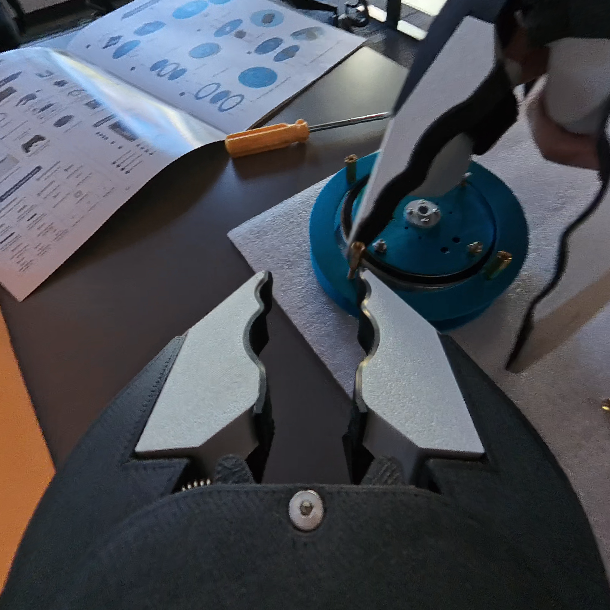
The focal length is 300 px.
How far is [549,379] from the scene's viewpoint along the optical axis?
14.8 centimetres

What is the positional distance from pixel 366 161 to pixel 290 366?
141mm

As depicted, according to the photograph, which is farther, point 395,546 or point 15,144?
point 15,144

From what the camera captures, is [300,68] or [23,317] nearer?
[23,317]

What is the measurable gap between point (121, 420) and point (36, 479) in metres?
0.12

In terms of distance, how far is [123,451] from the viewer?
0.214ft

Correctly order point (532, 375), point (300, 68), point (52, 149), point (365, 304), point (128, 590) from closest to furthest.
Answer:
point (128, 590), point (365, 304), point (532, 375), point (52, 149), point (300, 68)

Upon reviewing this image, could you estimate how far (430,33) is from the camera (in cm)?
11.6

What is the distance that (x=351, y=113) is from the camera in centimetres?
27.2

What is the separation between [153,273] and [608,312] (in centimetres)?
27.5

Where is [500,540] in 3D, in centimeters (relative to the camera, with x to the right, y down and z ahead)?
(3.0, 3.6, 4.6)

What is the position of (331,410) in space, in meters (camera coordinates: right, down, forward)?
(0.015, 0.054, 0.155)

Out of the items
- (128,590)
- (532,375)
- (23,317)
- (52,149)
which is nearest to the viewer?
(128,590)

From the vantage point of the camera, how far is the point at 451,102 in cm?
11.1

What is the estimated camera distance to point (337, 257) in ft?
0.56

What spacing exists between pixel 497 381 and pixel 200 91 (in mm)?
354

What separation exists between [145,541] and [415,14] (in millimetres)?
2635

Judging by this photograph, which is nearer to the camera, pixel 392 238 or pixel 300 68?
pixel 392 238

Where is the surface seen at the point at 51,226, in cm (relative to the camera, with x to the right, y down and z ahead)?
(-18.4, -5.8, 22.7)

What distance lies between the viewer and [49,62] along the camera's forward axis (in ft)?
1.05

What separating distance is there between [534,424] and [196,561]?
158mm

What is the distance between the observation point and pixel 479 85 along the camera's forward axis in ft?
0.34

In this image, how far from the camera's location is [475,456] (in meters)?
0.06
